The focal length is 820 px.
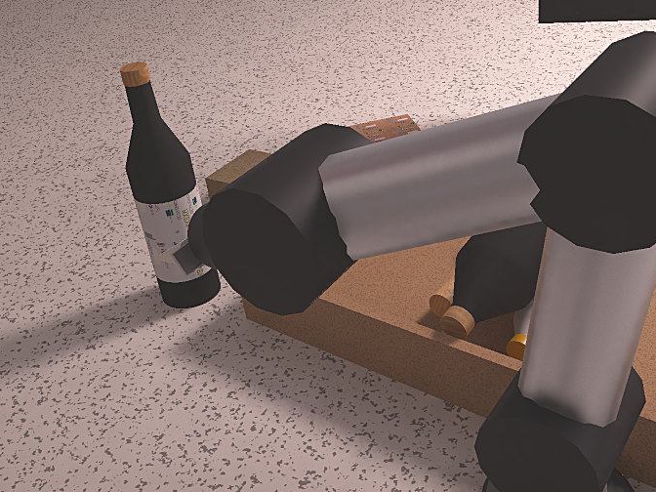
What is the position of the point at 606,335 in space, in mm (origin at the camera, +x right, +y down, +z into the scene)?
(176, 56, 516)

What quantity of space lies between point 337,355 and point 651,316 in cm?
34.4

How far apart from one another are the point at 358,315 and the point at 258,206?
36.4cm

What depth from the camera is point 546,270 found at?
0.53 m

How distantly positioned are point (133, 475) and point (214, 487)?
86 mm

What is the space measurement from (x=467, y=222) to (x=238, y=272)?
6.19 inches

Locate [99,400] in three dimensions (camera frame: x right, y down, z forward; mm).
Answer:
(-249, 169, 892)

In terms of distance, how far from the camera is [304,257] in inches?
19.74

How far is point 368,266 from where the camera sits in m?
1.04

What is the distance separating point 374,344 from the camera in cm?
85.2

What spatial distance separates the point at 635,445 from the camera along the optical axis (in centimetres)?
69.3

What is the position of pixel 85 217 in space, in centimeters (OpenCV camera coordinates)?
(-37.5, -4.4, 126.5)

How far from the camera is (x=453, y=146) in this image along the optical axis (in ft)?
1.59

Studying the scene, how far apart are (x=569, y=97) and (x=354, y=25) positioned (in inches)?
61.02

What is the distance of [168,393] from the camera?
887 mm

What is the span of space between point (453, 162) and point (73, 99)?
141.7 cm

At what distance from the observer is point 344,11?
2030 mm

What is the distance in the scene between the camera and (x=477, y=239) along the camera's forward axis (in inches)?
32.55
